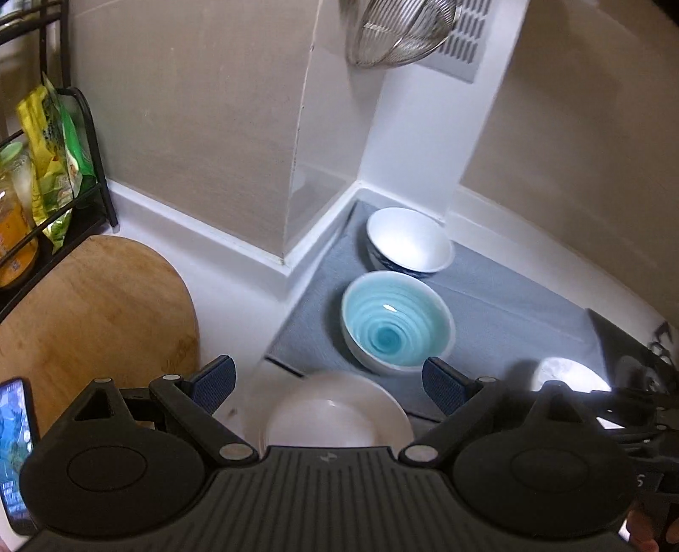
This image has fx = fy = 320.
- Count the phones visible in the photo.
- There is one phone visible.
- Between the white worktop at (x=238, y=314) and the point at (x=587, y=252), which is at greater depth?
- the point at (x=587, y=252)
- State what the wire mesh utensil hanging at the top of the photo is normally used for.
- It is normally used for straining or draining food.
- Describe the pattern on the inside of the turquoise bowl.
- The inside has a swirl of rings in lighter and darker turquoise.
